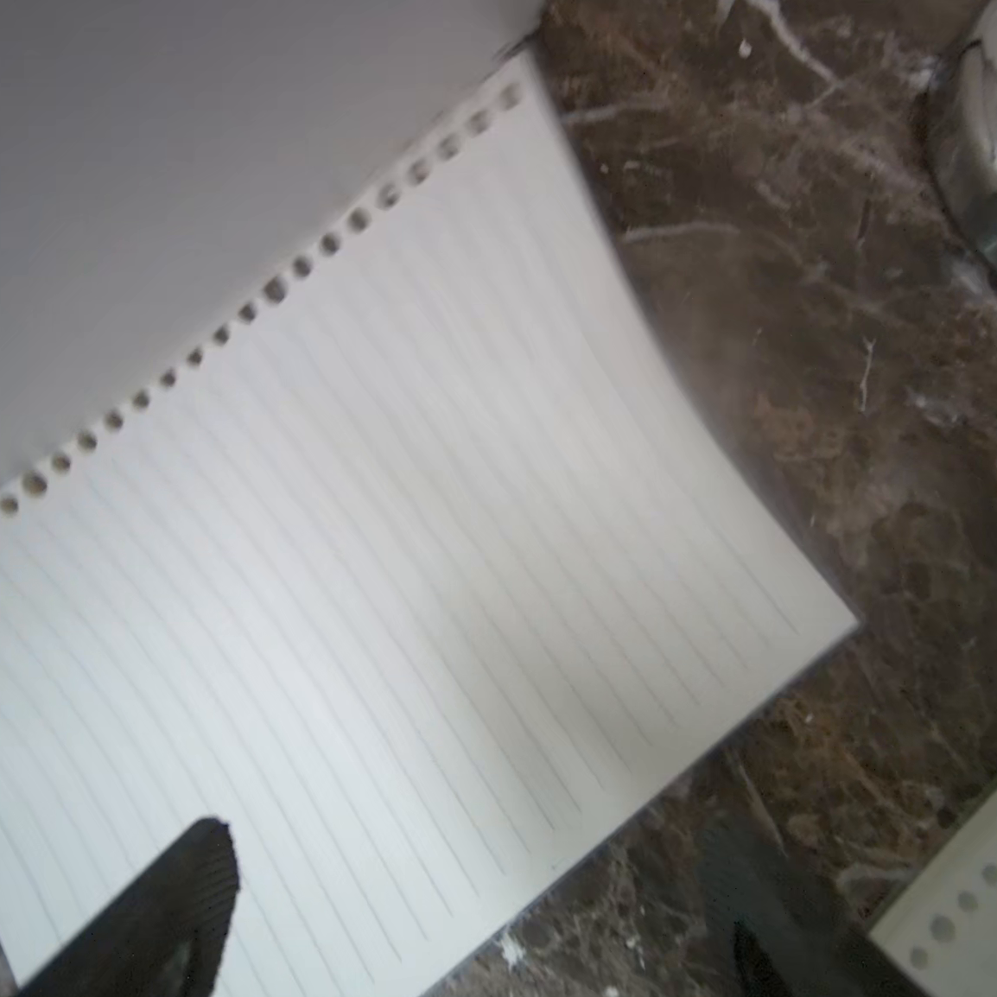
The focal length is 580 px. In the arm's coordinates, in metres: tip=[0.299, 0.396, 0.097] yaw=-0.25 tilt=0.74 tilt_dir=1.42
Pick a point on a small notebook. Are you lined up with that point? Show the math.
Small notebook: at (393, 592)
Spot straight below the gripper: (492, 777)
Offset right in the picture ~ -0.031 m
Offset up in the picture ~ 0.050 m
Picture right, in the arm's axes = (cos(yaw), sin(yaw)) = (cos(-0.25), sin(-0.25)) = (0.969, -0.247)
Picture up, in the arm's axes = (-sin(yaw), cos(yaw)) = (0.247, 0.969)
Move = offset right * picture right + offset up * picture up = -0.031 * (0.969, -0.247) + 0.050 * (0.247, 0.969) = (-0.018, 0.056) m
Target = tip + move = (0.299, 0.396) + (-0.018, 0.056) = (0.281, 0.452) m
Length of the move = sqrt((-0.018)**2 + 0.056**2) = 0.059 m
Lined up (within 0.02 m)? 0.059 >= 0.02, so no
